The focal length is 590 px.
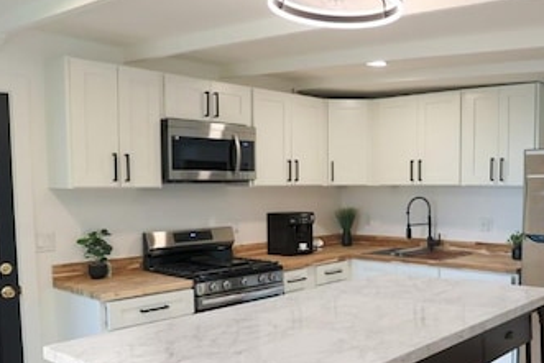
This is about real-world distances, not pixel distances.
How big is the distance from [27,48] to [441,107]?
9.14 ft

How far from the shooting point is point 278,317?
2231 millimetres

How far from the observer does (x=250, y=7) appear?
10.0 ft

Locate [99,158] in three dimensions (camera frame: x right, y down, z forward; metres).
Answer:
(-0.99, -0.12, 3.72)

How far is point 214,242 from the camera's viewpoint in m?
4.49

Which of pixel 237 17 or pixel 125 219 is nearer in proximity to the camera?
pixel 237 17

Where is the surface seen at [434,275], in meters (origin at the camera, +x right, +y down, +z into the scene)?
(1.19, 0.68, 4.12)

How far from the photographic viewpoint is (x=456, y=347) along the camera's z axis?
2.00 m

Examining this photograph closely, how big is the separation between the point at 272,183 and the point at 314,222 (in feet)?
3.00

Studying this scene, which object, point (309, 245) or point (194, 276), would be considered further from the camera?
point (309, 245)

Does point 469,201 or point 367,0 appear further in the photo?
point 469,201

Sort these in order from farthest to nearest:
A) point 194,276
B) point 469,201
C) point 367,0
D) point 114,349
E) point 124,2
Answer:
1. point 469,201
2. point 194,276
3. point 124,2
4. point 367,0
5. point 114,349

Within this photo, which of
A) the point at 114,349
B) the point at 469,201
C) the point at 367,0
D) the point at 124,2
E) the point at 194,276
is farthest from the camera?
the point at 469,201

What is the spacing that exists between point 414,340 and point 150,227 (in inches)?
109

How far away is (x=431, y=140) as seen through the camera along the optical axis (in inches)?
178

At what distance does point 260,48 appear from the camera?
3895mm

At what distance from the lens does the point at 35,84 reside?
12.6ft

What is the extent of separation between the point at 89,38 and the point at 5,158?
2.86 ft

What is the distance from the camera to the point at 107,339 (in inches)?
77.8

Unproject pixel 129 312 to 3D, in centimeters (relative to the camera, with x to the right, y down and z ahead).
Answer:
(-78, 74, 339)

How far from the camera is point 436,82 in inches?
171

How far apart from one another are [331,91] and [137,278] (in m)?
2.32

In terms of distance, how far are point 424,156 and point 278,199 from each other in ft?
4.24
